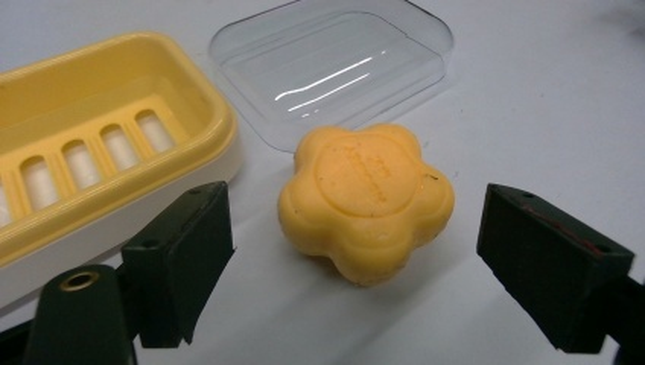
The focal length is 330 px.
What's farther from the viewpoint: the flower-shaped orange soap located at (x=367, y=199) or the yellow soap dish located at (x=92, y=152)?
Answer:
The yellow soap dish.
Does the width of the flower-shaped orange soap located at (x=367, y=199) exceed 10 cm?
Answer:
nope
